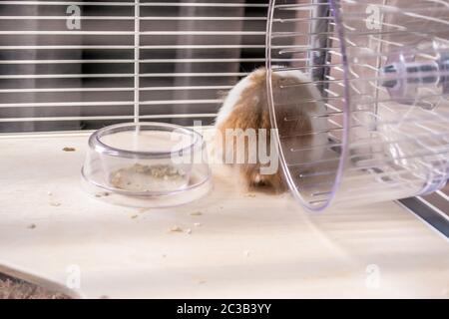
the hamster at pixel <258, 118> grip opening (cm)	7.0
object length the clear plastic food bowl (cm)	8.2
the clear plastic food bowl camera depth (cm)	63.8
